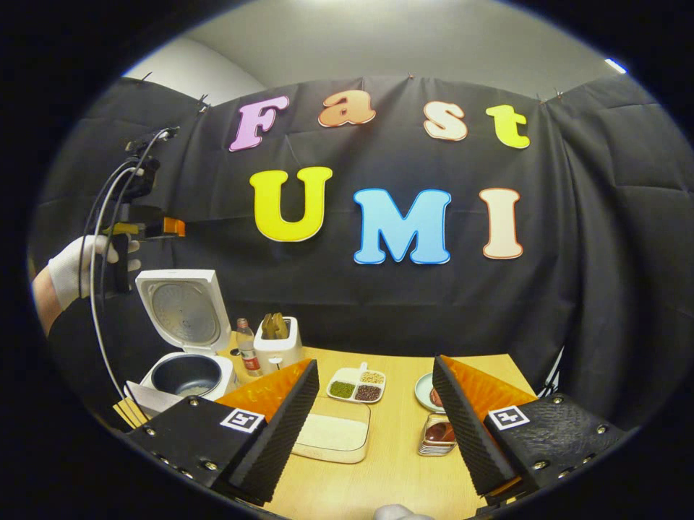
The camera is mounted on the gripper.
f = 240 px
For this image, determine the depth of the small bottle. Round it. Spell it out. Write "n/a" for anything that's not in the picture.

Fifty-seven centimetres

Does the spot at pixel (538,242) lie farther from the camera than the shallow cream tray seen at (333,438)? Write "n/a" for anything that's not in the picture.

Yep

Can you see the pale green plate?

Yep

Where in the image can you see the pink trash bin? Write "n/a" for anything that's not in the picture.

n/a

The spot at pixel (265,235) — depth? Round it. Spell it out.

Eighty-five centimetres

